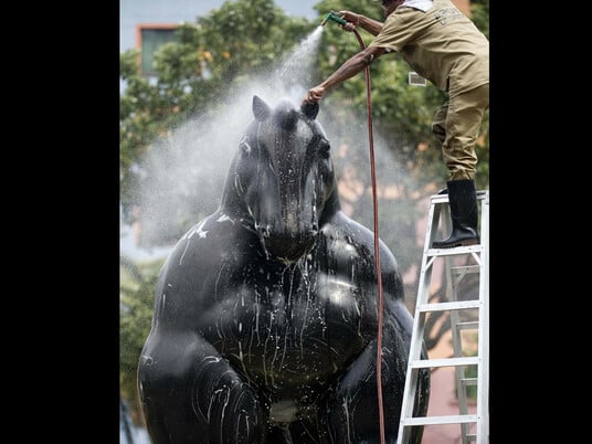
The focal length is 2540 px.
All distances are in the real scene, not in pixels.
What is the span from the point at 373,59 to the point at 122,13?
432 centimetres

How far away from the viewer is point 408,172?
17.2 m

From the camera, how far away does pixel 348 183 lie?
16.5 metres

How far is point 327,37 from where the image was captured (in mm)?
18678

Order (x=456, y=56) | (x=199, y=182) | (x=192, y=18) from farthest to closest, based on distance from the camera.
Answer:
(x=192, y=18)
(x=199, y=182)
(x=456, y=56)

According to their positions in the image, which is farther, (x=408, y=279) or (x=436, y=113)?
(x=408, y=279)

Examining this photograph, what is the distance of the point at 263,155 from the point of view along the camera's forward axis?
12.1 m

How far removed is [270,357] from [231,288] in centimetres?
38

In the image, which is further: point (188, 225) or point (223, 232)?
point (188, 225)

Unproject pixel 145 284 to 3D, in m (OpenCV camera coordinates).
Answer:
(-1.09, 0.45, 18.42)

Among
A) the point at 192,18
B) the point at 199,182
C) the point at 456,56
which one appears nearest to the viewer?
the point at 456,56

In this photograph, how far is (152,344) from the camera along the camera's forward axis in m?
12.6

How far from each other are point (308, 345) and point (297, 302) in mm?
215

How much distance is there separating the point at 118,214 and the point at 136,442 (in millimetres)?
5098

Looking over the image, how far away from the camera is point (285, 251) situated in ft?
39.3

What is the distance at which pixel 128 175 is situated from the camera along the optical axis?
18022mm

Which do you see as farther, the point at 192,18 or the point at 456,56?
the point at 192,18

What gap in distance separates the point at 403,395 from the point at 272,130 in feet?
4.62

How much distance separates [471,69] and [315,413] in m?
1.90

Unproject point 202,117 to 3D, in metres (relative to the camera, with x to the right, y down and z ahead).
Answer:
(-0.65, -0.73, 17.84)

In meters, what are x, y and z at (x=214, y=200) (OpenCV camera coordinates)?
(-0.45, -0.12, 14.23)

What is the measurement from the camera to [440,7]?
12.0 m

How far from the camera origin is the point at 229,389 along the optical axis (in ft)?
40.0
